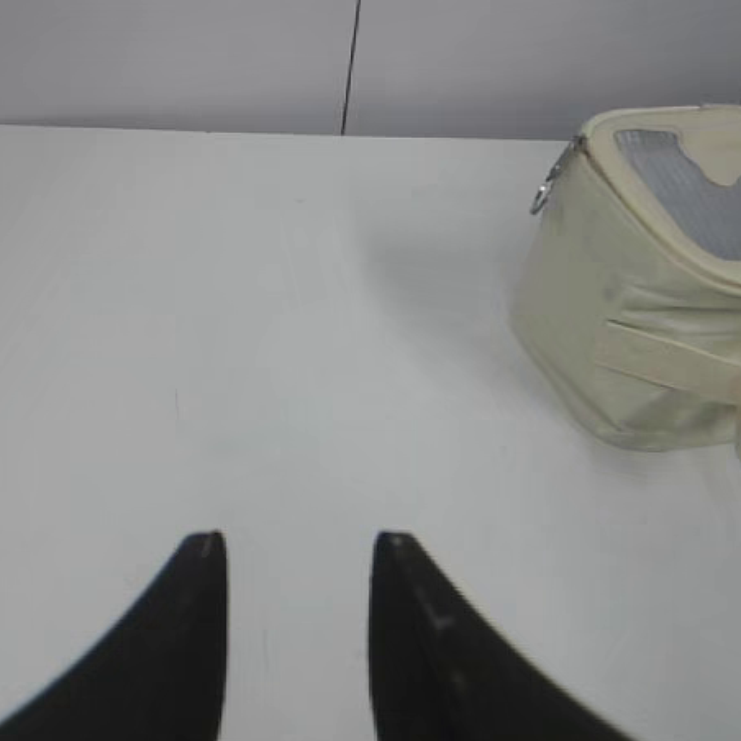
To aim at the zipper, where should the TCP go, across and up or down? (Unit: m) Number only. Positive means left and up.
-0.161, 0.030
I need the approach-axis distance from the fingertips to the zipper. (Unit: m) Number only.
0.371
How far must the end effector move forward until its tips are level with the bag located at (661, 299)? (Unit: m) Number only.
0.286
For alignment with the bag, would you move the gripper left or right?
right
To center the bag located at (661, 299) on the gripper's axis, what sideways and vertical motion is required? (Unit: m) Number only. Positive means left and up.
-0.183, -0.036
